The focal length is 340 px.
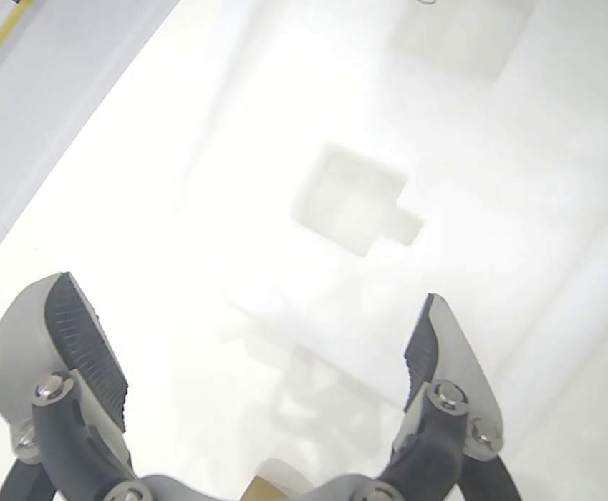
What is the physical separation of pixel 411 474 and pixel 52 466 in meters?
0.072

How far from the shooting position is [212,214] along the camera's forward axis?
217 mm

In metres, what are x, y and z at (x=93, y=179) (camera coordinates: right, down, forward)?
(-0.157, -0.055, 0.240)

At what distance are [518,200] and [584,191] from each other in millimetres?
25

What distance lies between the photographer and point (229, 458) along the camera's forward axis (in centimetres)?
18.9

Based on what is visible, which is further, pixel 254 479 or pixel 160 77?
pixel 160 77

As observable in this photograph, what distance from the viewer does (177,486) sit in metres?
0.057

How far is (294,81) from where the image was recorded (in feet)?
0.665

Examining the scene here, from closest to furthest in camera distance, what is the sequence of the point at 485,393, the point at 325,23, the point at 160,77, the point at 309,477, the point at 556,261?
the point at 485,393 → the point at 556,261 → the point at 309,477 → the point at 325,23 → the point at 160,77

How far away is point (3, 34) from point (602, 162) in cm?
227.8

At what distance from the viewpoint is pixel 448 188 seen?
0.570 ft

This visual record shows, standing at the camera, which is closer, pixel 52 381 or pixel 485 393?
pixel 52 381

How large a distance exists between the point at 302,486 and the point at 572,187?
0.197 metres

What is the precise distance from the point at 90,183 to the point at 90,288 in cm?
8.0

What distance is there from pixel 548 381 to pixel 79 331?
0.209 meters

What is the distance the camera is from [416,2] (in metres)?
0.194

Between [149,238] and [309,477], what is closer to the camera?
[309,477]

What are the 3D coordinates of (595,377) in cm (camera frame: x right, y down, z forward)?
(14.2, 6.1, 17.4)

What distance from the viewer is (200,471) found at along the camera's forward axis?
7.46 inches

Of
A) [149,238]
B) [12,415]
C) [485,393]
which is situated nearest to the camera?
[12,415]

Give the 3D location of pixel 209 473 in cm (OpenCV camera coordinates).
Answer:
(-5.6, 13.4, 18.8)

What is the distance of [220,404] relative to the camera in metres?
0.195

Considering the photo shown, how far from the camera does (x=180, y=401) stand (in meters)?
0.199
